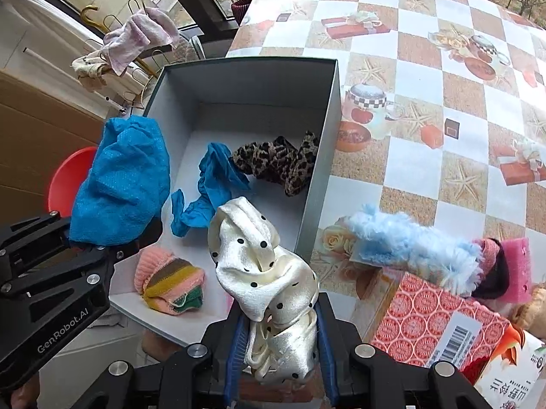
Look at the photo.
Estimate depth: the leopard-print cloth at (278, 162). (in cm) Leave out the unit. 24.5
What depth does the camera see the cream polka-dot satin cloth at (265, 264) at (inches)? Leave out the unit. 3.8
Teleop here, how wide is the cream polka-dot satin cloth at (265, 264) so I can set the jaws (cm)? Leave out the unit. 3.4
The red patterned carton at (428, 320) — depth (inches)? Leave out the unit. 4.7
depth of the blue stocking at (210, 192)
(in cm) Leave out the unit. 28.3
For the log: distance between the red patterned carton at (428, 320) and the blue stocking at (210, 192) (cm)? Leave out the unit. 24.4
